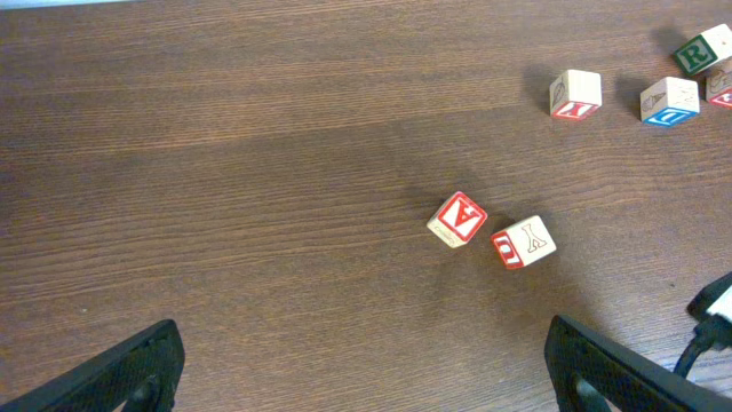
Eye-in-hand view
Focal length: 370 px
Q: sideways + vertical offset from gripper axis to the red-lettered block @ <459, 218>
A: right: 70 millimeters, down: 59 millimeters
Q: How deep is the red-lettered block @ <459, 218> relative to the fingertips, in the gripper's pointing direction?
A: 178 millimeters
